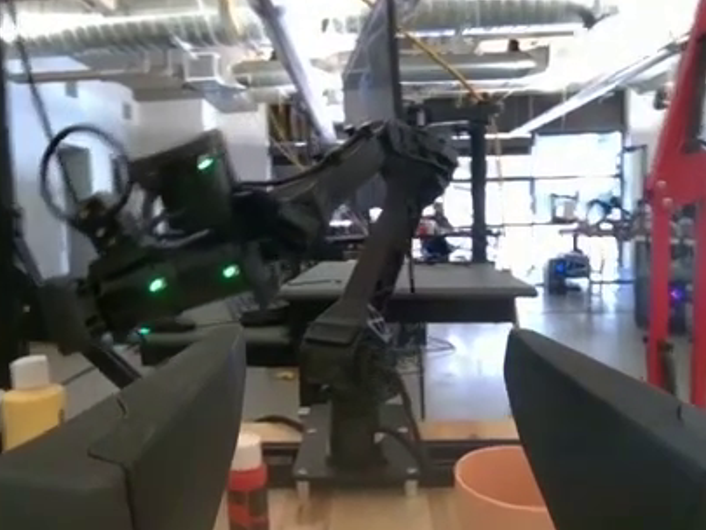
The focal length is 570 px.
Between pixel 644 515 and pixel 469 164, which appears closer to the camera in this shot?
pixel 644 515

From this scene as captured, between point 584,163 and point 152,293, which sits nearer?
point 152,293

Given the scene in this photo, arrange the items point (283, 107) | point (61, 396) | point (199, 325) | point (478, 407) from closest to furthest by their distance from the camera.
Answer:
point (61, 396), point (199, 325), point (478, 407), point (283, 107)

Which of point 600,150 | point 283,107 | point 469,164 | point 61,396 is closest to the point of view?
point 61,396

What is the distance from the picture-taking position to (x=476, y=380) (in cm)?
352.7

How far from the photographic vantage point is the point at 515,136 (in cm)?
496.4

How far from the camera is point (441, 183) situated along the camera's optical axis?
635mm

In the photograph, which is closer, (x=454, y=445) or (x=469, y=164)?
(x=454, y=445)

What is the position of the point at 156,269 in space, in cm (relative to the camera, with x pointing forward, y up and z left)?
(43.4, -0.3, 15.4)

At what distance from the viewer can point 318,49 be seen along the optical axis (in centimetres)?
466.4

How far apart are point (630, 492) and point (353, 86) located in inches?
48.10

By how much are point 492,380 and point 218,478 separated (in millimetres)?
3606

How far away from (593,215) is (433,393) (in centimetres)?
259.1

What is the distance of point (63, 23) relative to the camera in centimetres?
412.3

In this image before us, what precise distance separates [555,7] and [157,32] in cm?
294.9

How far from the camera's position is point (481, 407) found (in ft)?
10.124

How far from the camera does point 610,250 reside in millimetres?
5018

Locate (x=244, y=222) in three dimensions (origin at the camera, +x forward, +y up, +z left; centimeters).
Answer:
(45.2, 3.4, 8.7)

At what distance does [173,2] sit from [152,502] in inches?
184.17

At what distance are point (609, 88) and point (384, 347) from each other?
5089mm

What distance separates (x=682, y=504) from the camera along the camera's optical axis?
6.2cm

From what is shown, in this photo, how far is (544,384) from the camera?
0.090m

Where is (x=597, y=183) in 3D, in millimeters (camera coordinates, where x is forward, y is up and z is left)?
(4980, 703, -2117)
